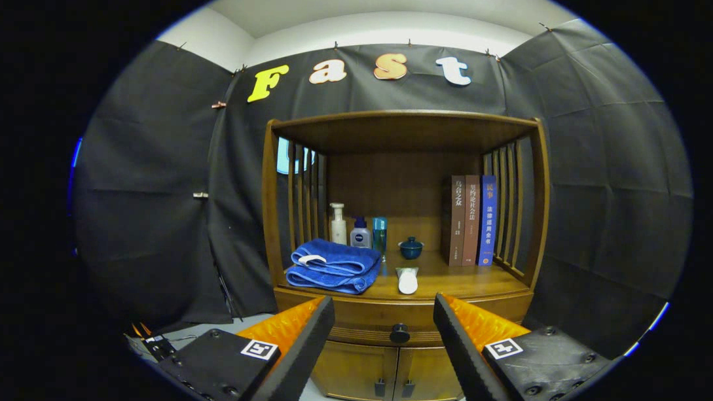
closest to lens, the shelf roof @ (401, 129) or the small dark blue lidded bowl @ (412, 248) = shelf roof
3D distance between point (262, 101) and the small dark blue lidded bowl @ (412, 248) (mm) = 1315
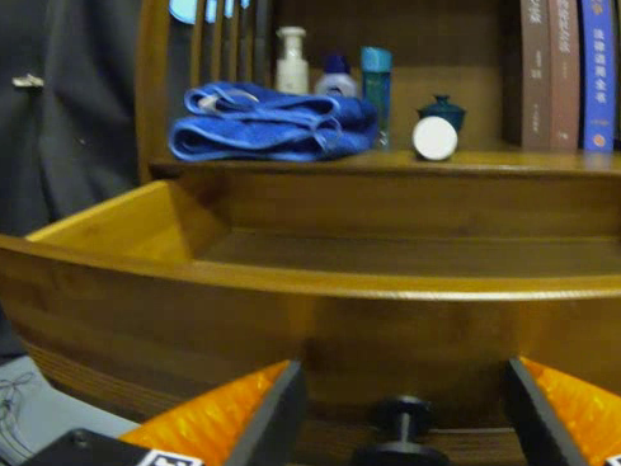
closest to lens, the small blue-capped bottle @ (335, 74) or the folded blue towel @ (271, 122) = folded blue towel
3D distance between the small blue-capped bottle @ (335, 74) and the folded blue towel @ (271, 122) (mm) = 240
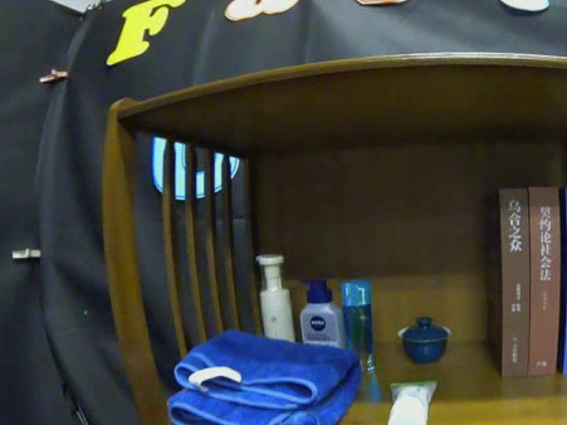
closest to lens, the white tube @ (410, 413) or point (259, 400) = white tube @ (410, 413)
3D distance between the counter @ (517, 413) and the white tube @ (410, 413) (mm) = 125
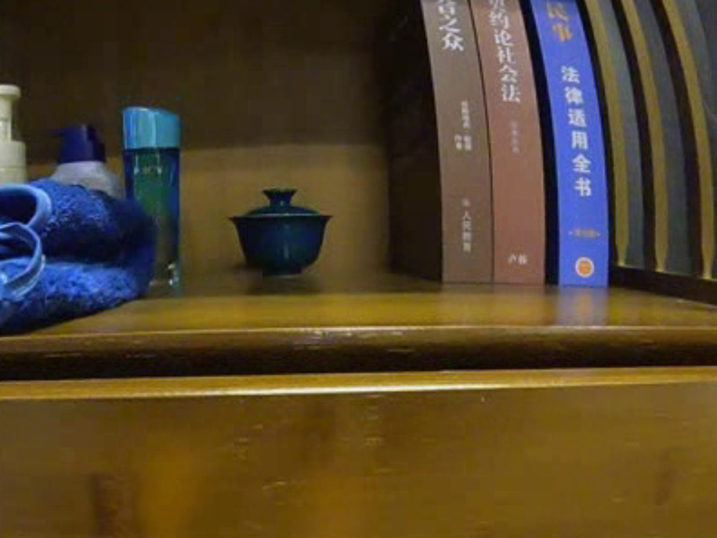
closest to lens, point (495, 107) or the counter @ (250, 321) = counter @ (250, 321)
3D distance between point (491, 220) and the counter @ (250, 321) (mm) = 242
